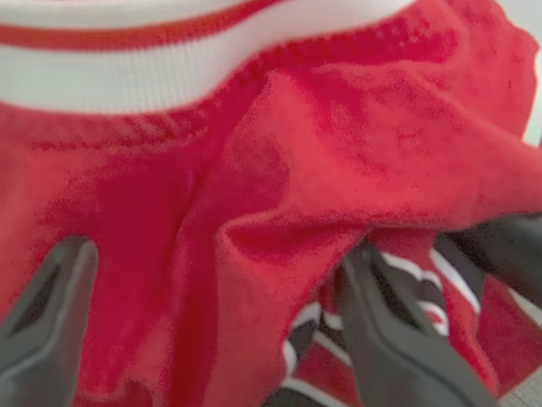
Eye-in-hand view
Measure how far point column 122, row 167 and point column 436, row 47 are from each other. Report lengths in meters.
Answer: 0.064 metres
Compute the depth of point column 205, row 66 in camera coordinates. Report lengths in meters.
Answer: 0.103 metres
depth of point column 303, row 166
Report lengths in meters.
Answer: 0.102 metres
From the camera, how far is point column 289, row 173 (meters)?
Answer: 0.103 metres
